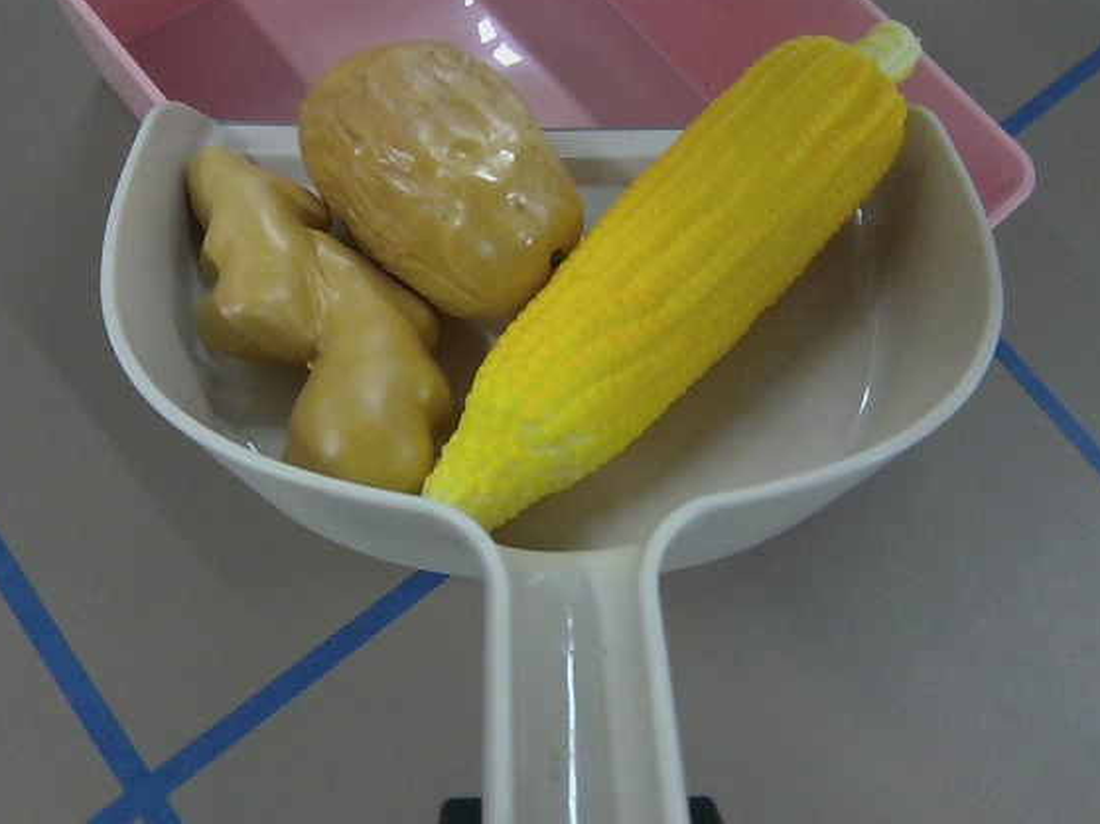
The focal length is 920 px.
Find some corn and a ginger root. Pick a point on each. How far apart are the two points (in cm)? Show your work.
Corn: at (734, 211), depth ≈ 21.4 cm
Ginger root: at (296, 300), depth ≈ 21.4 cm
Difference in the image plane ≈ 10.4 cm
Depth difference = 21.4 - 21.4 = 0.0 cm
Straight-line distance = √(difference in the image plane² + depth difference²) = √(10.4² + 0.0²) = 10.4 cm
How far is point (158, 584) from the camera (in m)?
0.346
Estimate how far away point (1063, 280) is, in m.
0.447
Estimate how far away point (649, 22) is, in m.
0.447
